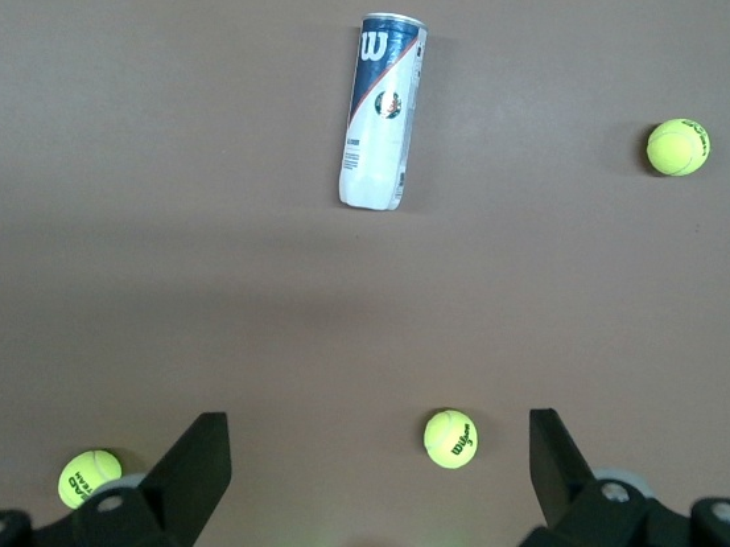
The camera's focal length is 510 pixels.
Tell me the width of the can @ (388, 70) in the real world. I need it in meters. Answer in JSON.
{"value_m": 0.072}

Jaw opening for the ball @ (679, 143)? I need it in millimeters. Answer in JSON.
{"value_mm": 67}

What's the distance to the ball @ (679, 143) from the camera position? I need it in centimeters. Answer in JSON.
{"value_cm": 57.6}

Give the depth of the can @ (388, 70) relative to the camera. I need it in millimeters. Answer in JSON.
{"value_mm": 548}

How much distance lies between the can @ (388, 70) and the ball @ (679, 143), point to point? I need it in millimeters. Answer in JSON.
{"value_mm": 337}

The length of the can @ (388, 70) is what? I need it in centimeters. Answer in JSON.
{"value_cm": 20.7}

